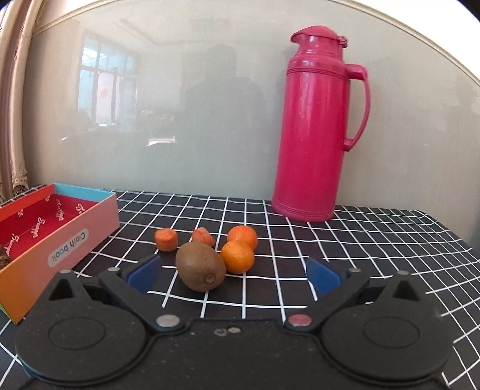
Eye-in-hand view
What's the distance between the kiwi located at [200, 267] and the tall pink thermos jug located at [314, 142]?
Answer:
~28.8 cm
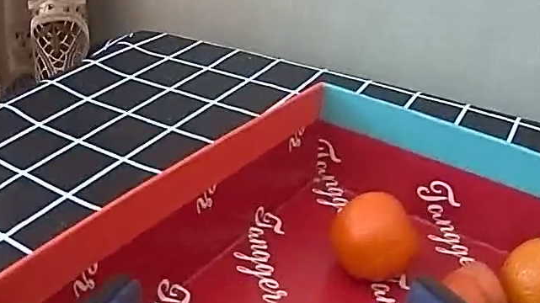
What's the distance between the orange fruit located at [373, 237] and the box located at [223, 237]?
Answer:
~7.1 cm
